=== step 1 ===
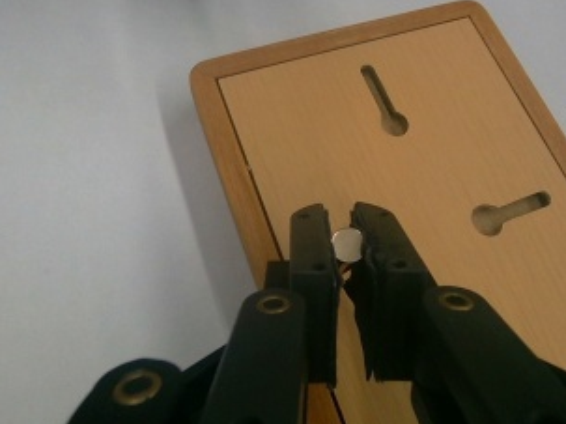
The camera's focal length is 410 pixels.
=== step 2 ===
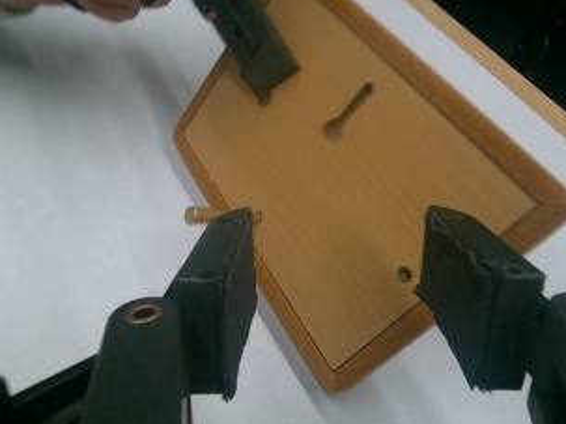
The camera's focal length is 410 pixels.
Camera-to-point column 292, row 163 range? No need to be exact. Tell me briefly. 19 centimetres.
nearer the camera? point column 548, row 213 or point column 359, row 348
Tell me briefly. Point column 548, row 213 is closer.
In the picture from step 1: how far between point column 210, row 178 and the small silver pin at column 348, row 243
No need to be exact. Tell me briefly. I get 8 centimetres.
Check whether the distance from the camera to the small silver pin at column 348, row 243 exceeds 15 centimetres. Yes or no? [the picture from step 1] no
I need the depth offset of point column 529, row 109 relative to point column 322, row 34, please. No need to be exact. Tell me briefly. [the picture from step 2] By about 20 centimetres.
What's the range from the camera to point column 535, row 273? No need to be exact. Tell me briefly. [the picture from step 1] 10 centimetres from the camera.
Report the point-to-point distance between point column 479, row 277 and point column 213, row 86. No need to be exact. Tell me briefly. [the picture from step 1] It's about 9 centimetres.
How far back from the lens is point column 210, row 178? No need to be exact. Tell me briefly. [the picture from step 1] Somewhere near 15 centimetres.
